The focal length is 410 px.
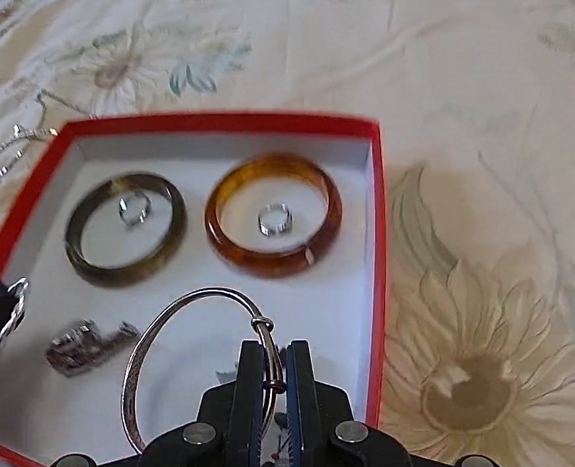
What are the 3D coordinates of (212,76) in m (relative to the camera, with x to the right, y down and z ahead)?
(-0.059, -0.127, 0.308)

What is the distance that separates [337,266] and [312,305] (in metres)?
0.025

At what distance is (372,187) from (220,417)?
0.481 ft

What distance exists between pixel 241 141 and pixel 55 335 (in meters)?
0.158

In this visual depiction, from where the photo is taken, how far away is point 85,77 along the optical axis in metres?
0.343

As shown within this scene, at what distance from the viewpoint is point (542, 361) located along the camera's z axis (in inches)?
6.35

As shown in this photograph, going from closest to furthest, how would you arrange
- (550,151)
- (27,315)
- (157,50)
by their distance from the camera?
(27,315) < (550,151) < (157,50)

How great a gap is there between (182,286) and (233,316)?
0.034 m

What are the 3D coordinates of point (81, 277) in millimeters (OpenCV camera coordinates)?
(-120, 25, 216)

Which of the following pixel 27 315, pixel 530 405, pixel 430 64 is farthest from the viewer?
pixel 430 64

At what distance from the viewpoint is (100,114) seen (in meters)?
0.306

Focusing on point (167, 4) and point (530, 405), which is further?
point (167, 4)

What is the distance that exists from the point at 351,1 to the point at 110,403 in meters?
0.414

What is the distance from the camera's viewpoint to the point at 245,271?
0.210 metres

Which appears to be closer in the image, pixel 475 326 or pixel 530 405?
pixel 530 405

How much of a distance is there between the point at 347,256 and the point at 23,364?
190mm

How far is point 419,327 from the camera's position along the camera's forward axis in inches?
7.29

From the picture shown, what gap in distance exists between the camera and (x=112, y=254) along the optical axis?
22.2 centimetres

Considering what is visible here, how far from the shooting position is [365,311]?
0.186 m

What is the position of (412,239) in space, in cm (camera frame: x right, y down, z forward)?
(6.7, 0.3, 21.2)

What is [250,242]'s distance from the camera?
8.63 inches

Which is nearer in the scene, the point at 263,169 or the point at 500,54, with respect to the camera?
the point at 263,169

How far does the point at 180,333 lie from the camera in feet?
0.634
